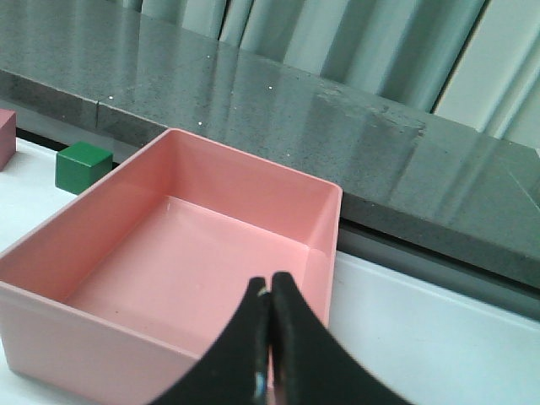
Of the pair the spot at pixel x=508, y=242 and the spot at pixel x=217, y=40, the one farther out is the spot at pixel x=217, y=40.
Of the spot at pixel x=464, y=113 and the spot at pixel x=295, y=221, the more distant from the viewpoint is the spot at pixel x=464, y=113.
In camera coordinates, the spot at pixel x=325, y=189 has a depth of 52.4cm.
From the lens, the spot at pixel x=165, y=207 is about 55.3cm away.
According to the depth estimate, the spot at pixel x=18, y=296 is 27.1cm from the camera.
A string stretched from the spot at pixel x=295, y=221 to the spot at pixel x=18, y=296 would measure 34.6cm.
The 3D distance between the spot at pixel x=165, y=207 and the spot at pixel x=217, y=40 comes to 71.1cm.
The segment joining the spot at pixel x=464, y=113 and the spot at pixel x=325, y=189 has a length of 67.5cm.
